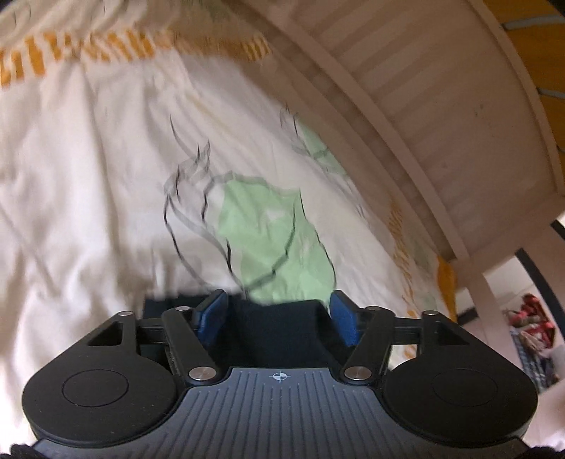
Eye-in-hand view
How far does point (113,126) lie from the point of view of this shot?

about 22 centimetres

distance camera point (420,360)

about 6 centimetres

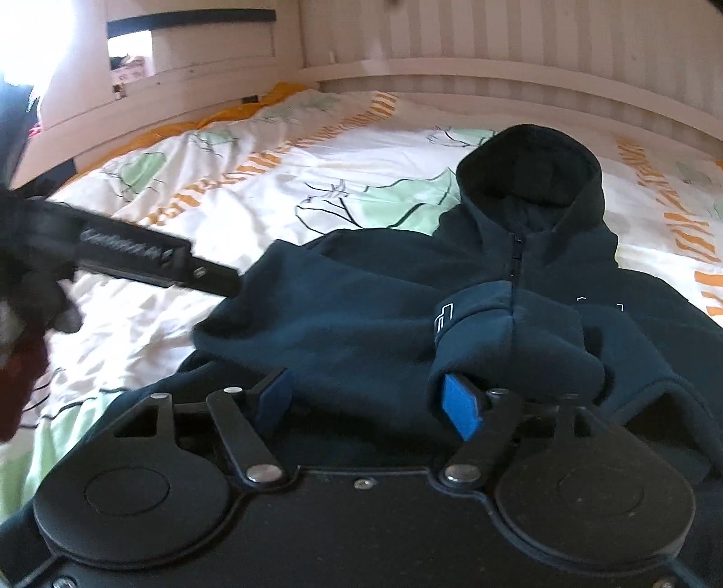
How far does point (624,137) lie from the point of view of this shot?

about 73 centimetres

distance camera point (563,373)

about 14 centimetres

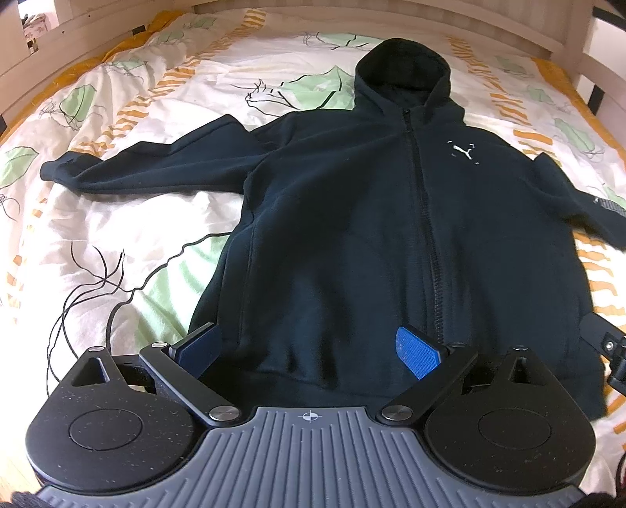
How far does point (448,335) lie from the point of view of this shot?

about 21 centimetres

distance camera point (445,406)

about 6 centimetres

